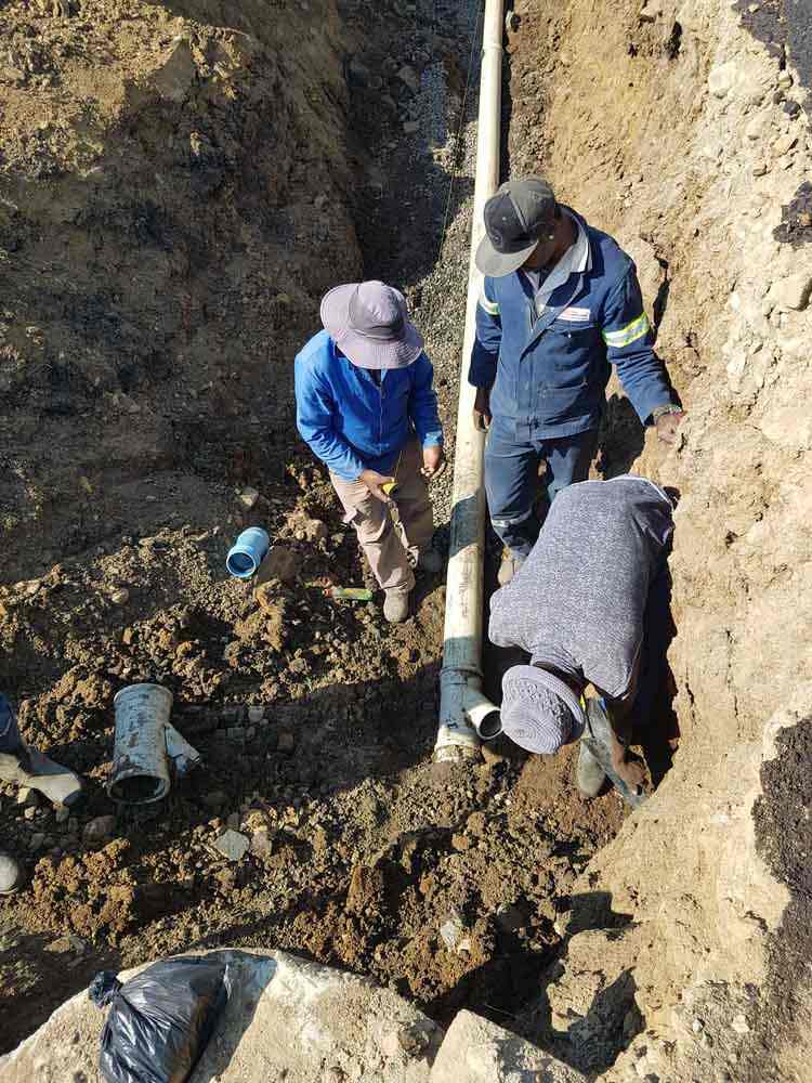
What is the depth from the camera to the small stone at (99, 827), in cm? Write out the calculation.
Edge pixels: (83, 829), (114, 829)
True size across the view ≈ 15.0 cm
Apparent size = 114 - 83 = 31 px
Focal length ≈ 720 px
Distance from the camera = focal length × true size / apparent size = 720 × 15.0 / 31 = 348.4 cm
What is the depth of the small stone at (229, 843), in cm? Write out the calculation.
Edge pixels: (220, 834), (244, 857)
True size across the view ≈ 16.2 cm
Apparent size = √((244 - 220)² + (857 - 834)²) = 33 px
Distance from the camera = focal length × true size / apparent size = 720 × 16.2 / 33 = 353.5 cm
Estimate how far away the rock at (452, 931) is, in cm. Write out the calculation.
Edge pixels: (452, 911), (452, 950)
True size across the view ≈ 17.0 cm
Apparent size = 950 - 911 = 39 px
Distance from the camera = focal length × true size / apparent size = 720 × 17.0 / 39 = 313.8 cm
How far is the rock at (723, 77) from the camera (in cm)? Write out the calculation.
Edge pixels: (721, 64), (721, 98)
True size across the view ≈ 19.3 cm
Apparent size = 98 - 64 = 34 px
Distance from the camera = focal length × true size / apparent size = 720 × 19.3 / 34 = 408.7 cm
